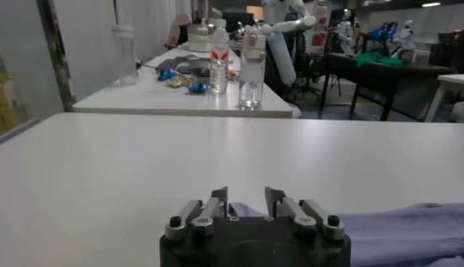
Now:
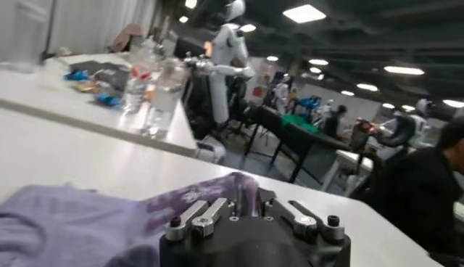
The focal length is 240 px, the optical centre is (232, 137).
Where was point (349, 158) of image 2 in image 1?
[460, 81]
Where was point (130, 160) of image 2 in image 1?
[247, 132]
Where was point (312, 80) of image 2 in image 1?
[377, 5]
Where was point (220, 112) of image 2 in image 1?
[288, 72]
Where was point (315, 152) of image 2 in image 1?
[404, 87]
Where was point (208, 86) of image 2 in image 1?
[269, 50]
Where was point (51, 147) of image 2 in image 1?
[186, 135]
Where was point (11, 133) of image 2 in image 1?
[156, 131]
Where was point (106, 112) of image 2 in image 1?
[203, 98]
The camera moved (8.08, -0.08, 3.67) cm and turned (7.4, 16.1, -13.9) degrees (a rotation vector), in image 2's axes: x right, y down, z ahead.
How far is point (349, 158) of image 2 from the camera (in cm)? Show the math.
Match in image 1: (460, 81)
Lens distortion: small
Corrected for the turn = (460, 81) rotated by (-7.4, -16.1, 13.9) degrees = (358, 158)
Parallax in x = 358 - 349 = 9 px, too small to triangulate
Depth by eye ~ 178.1 cm
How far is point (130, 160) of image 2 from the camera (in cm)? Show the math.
Match in image 1: (247, 132)
Lens distortion: small
Corrected for the turn = (247, 132) rotated by (-7.4, -16.1, 13.9) degrees = (176, 159)
Parallax in x = 176 - 130 = 46 px
Pixels from centre = 176 - 232 = -56 px
Depth = (focal length * move right - pixels from centre * move ahead) / parallax = (240 * 8.08 - (-56) * 3.67) / 46 = (1939.2 - (-205.52)) / 46 = 2144.72 / 46 = 46.6 cm
